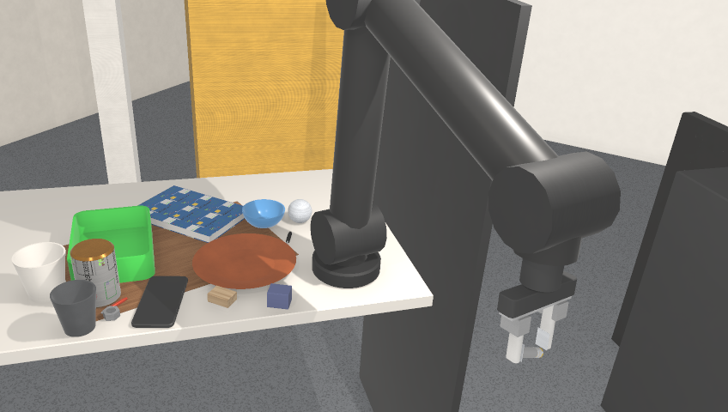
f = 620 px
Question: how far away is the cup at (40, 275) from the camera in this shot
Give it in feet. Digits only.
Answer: 3.6

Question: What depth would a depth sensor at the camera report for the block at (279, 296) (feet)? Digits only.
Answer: 3.8

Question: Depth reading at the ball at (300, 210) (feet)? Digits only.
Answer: 4.7

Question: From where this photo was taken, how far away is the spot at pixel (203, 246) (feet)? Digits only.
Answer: 4.3

